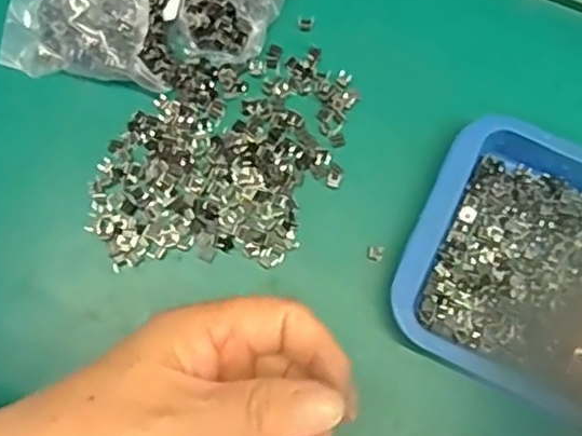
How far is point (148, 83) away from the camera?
0.333 metres

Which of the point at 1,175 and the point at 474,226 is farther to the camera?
the point at 1,175

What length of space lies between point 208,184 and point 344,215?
6.9cm

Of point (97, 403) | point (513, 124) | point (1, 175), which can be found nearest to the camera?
point (97, 403)

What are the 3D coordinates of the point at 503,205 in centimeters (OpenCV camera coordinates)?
(10.3, -0.6, 33.7)

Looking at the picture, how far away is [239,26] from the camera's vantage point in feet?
1.115

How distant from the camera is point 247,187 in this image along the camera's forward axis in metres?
0.334

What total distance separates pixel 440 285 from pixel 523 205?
0.058 metres

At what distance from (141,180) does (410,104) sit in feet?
0.465

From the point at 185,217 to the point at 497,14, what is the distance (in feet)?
0.636

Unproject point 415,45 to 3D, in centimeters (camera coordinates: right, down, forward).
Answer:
(6.5, -9.0, 35.7)

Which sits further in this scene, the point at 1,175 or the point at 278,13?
the point at 1,175

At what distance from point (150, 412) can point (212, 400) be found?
2.0 cm

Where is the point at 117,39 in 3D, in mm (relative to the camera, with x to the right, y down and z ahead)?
(-85, -88, 329)

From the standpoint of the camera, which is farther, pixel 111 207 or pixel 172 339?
pixel 111 207

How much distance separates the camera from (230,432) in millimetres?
227

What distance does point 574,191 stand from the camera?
340 millimetres

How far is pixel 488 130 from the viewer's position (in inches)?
12.81

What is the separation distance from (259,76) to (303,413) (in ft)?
0.603

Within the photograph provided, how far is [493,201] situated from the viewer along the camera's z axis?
337mm

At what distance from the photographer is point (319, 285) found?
33.7cm

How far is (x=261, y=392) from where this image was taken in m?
0.231

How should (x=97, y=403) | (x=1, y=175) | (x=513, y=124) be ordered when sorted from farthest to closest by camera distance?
(x=1, y=175) > (x=513, y=124) > (x=97, y=403)
